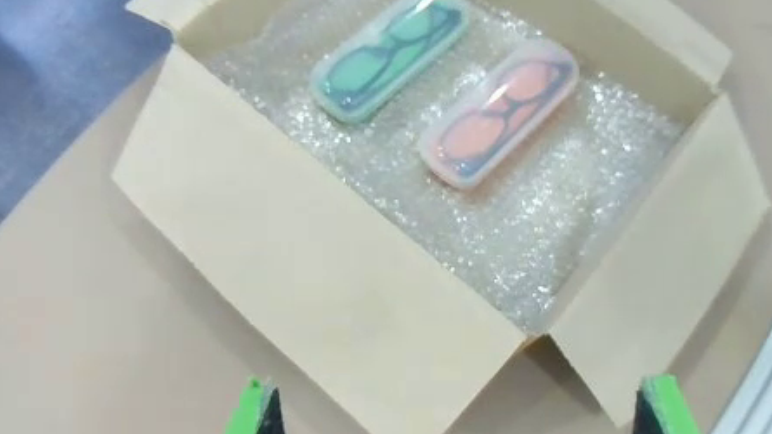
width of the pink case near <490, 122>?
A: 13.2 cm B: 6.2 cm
B: 6.2 cm
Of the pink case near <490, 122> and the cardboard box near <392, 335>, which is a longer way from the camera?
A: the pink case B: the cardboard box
A: the pink case
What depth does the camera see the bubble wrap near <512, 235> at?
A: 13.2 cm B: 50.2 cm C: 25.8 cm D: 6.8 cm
B: 50.2 cm
